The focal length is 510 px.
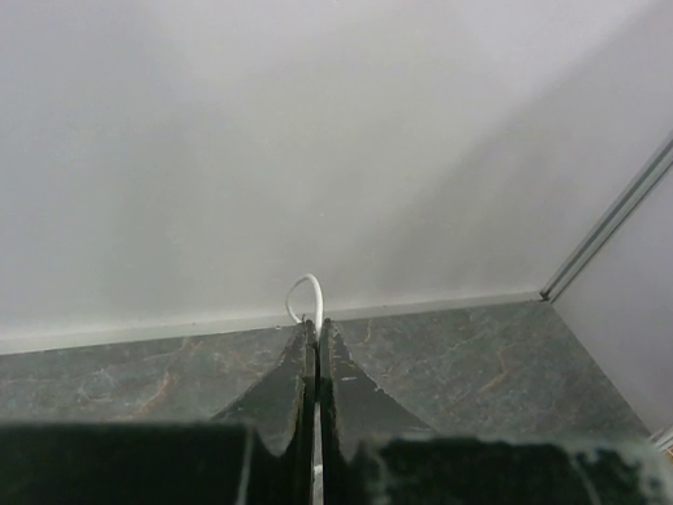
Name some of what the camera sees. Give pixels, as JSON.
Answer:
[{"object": "dangling white strand", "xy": [319, 303]}]

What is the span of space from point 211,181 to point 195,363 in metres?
0.262

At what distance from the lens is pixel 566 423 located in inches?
32.11

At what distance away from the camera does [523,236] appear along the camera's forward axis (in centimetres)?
91.3

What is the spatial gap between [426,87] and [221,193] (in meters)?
0.274

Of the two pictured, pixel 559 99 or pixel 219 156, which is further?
pixel 559 99

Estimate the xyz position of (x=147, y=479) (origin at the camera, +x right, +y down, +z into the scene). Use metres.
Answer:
(-0.012, 0.014, 0.031)

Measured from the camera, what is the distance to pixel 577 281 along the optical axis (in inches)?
40.44

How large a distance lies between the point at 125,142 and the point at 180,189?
8.4 centimetres

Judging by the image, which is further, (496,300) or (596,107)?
(496,300)

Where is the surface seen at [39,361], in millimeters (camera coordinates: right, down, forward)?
(-378, 138, 632)

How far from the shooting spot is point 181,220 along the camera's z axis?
24.41 inches

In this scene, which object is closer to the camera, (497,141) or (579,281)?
(497,141)

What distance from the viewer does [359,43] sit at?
21.32 inches

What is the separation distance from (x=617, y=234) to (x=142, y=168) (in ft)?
2.736

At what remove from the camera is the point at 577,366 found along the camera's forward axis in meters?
0.925

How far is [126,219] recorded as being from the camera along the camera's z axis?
59.1 cm

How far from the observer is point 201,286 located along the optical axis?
2.331 feet
